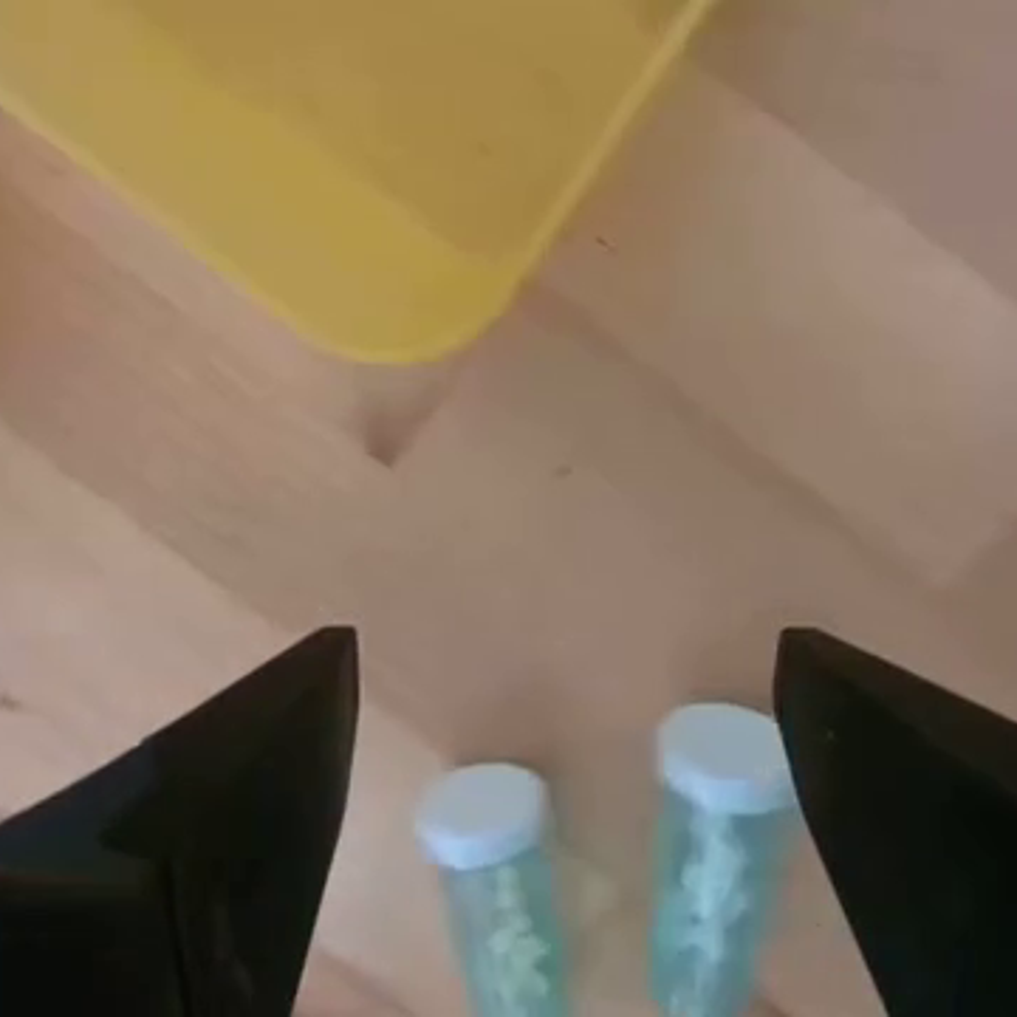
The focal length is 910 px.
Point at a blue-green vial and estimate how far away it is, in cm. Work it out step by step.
Pixel: (730, 823)
Edges: (657, 858), (786, 863)
Apparent size = √((786 − 657)² + (863 − 858)²) = 129 px
True size ≈ 2.6 cm
Distance from the camera = focal length × true size / apparent size = 910 × 2.6 / 129 = 18.3 cm
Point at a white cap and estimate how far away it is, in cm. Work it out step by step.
Pixel: (484, 809)
Edges: (416, 816), (546, 816)
Apparent size = 546 − 416 = 130 px
True size ≈ 2.8 cm
Distance from the camera = focal length × true size / apparent size = 910 × 2.8 / 130 = 19.6 cm
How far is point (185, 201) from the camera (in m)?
0.185
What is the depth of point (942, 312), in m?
0.160
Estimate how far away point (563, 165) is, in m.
0.167
